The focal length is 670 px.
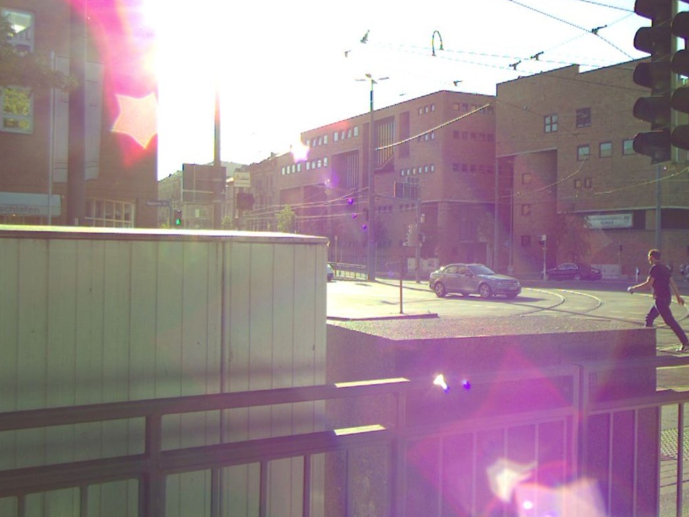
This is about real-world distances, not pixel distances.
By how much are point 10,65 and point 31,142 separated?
13273mm

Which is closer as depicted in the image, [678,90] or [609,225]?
[678,90]

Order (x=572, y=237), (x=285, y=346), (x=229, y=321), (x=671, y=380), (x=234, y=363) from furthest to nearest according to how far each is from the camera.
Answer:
(x=572, y=237)
(x=229, y=321)
(x=285, y=346)
(x=234, y=363)
(x=671, y=380)

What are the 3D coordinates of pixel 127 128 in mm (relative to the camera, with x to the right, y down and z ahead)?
(-8738, -5054, 27584)

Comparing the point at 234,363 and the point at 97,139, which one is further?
the point at 97,139

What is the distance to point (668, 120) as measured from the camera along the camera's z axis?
5165mm

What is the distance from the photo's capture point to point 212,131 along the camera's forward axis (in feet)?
107

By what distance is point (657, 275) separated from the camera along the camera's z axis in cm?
1173

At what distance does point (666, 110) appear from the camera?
5.05 m

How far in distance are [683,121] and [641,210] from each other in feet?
207

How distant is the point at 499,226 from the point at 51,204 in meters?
51.2

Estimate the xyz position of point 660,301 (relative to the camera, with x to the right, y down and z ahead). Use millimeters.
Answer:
(5637, 733, 11678)

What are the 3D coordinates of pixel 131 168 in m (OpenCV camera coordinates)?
(-8.59, -3.53, 27.65)

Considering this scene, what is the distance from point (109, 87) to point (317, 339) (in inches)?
760

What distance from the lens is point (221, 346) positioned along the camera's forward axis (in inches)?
455

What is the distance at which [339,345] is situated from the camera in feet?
38.1

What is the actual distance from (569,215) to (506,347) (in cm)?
5413

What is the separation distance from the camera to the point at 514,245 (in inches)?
2919

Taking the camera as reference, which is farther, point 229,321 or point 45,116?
point 45,116

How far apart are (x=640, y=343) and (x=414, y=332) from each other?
420 centimetres

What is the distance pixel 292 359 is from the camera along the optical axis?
9872mm

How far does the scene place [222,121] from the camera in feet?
108

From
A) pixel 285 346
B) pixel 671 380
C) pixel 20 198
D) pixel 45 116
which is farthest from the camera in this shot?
pixel 20 198
